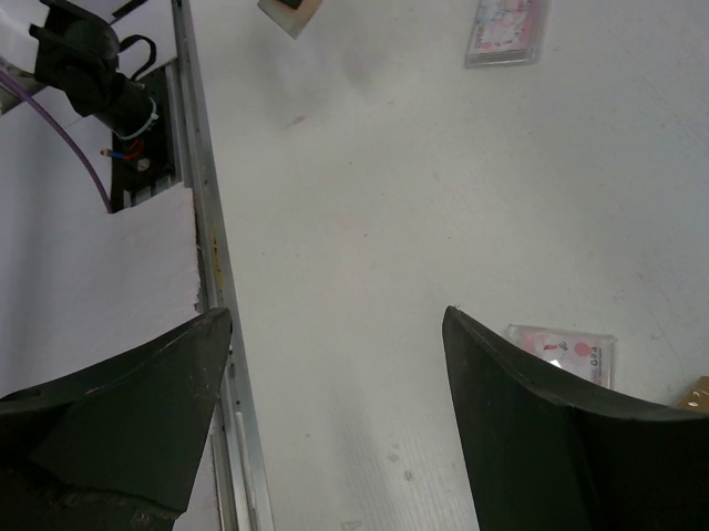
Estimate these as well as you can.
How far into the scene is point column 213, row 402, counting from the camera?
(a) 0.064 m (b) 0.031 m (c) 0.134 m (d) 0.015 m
c
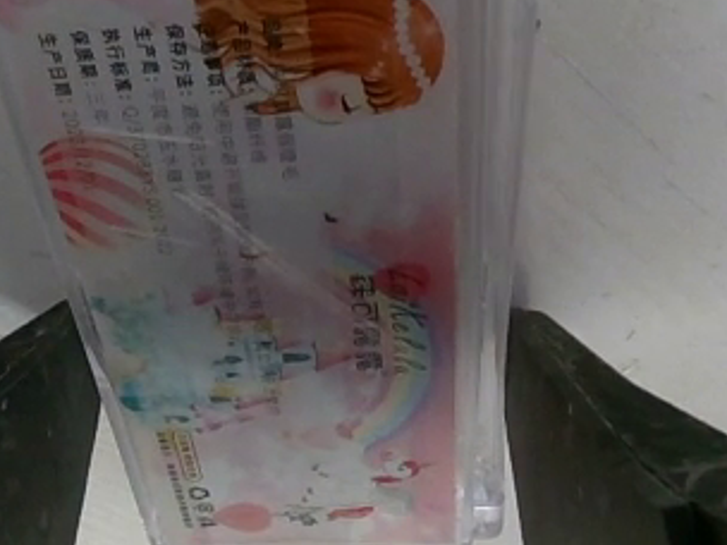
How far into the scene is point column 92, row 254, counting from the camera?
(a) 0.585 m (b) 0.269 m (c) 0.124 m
c
